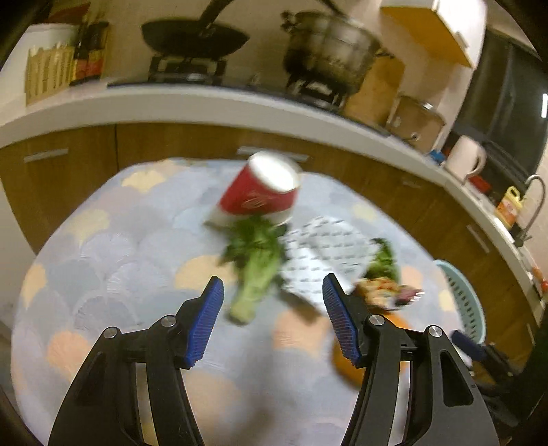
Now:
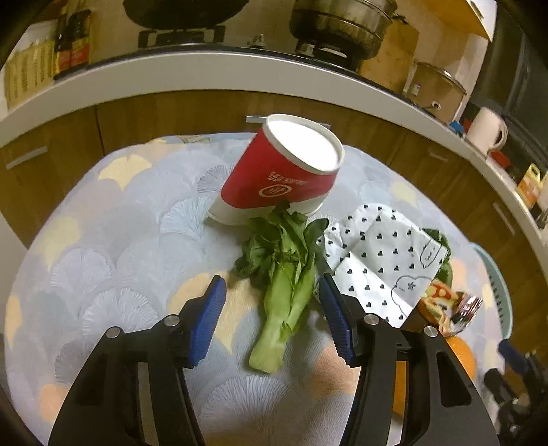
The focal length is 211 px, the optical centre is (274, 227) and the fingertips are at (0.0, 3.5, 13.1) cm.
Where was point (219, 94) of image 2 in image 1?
[216, 128]
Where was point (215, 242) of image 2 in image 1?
[211, 237]
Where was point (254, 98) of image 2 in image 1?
[245, 133]
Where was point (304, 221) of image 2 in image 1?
[272, 225]
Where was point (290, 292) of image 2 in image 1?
[259, 267]
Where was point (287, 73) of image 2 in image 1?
[273, 114]
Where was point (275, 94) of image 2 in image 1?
[263, 132]
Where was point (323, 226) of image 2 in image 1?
[284, 228]
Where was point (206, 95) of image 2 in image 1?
[207, 127]
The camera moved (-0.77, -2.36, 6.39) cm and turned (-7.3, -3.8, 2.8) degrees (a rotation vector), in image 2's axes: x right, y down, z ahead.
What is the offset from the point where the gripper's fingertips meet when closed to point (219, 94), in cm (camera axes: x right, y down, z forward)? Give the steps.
Match in image 1: (216, 128)
Lens distortion: too large to triangulate
Depth by eye ≈ 23.4 cm
Right of the camera ≈ -7.3 cm
Down from the camera ≈ -17.7 cm
Offset = (right, down, depth) - fingertips = (-7.3, -17.7, 23.4) - (0.0, 3.5, 13.1) = (-7.3, -21.2, 10.3) cm
Between the fingers? no
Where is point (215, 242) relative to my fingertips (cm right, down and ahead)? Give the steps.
Match in image 1: (211, 237)
Lens distortion: small
With the camera's turn undone = (211, 237) rotated by (7.3, 3.8, -2.8) degrees = (226, 213)
Parallax in y = 213 - 242 = -29 px
Pixels from centre = 213 - 227 = -14 px
Depth = (focal length · move down - pixels from centre · move ahead) / parallax = (211 · (-2.36) - (-14) · 6.39) / (-29) = (-497.96 - (-89.46)) / (-29) = -408.5 / (-29) = 14.1 cm
Right of the camera ≈ -4.1 cm
Down from the camera ≈ 1.0 cm
Offset = (right, down, depth) - fingertips = (-4.1, 1.0, 14.1) - (0.0, 3.5, 13.1) = (-4.1, -2.5, 1.0) cm
Between the fingers? no
